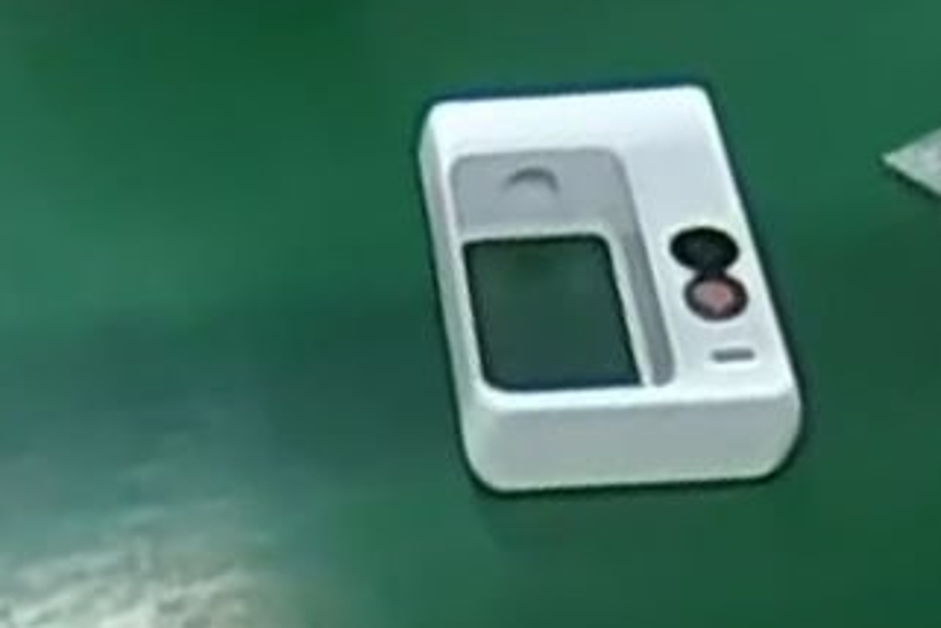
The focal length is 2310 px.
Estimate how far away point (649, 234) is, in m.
0.480
